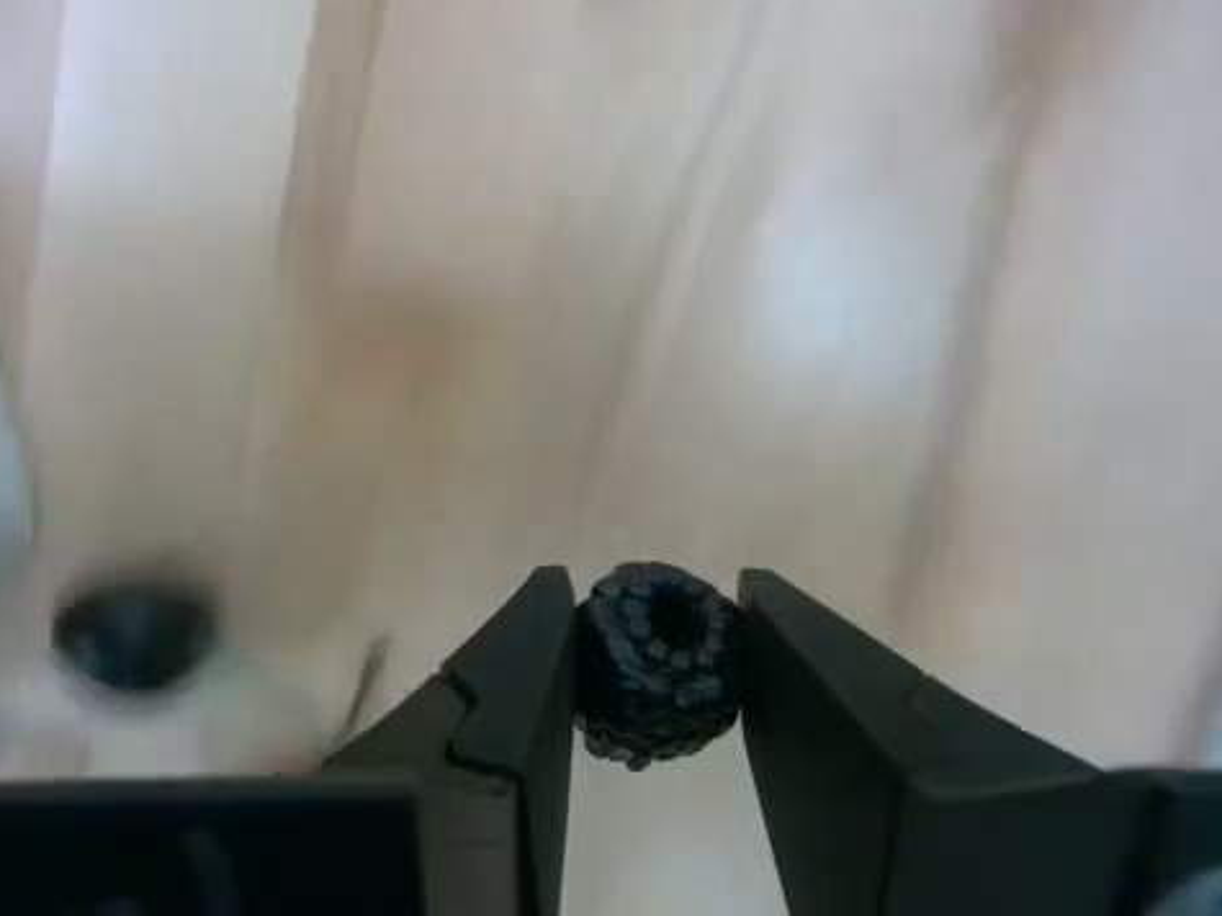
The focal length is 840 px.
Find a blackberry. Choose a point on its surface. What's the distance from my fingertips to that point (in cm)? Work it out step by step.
Where the fingertips would meet: at (653, 607), depth ≈ 11.0 cm
Blackberry: at (662, 649), depth ≈ 9.2 cm
Ahead = object depth − fingertip depth = 9.2 − 11.0 = -1.8 cm
Right of the fingertips ≈ -0.1 cm
Down from the fingertips ≈ 0.2 cm
Total distance = √(ahead² + right² + down²) = √((-1.8)² + (-0.1)² + 0.2²) = 1.8 cm
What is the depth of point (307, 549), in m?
0.172
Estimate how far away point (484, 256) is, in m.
0.162
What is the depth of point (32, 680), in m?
0.178
